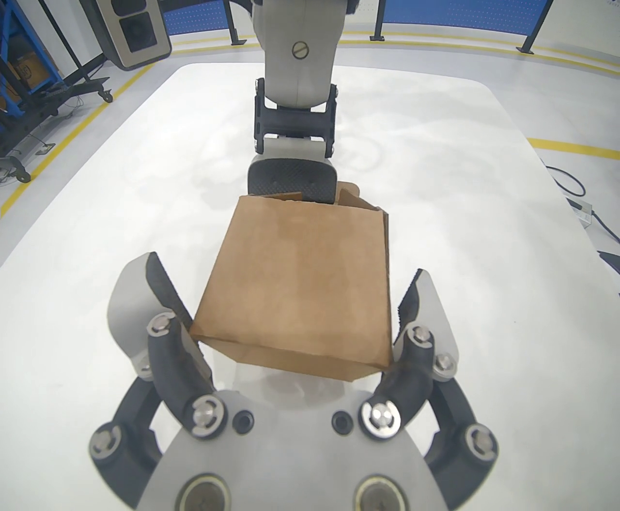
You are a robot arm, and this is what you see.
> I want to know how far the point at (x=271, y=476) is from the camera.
Approximately 0.047 metres
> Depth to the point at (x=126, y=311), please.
Approximately 0.083 metres
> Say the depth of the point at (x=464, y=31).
Approximately 2.076 metres
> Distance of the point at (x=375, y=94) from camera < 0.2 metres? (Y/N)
N
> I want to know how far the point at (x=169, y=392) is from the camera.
Approximately 0.063 metres
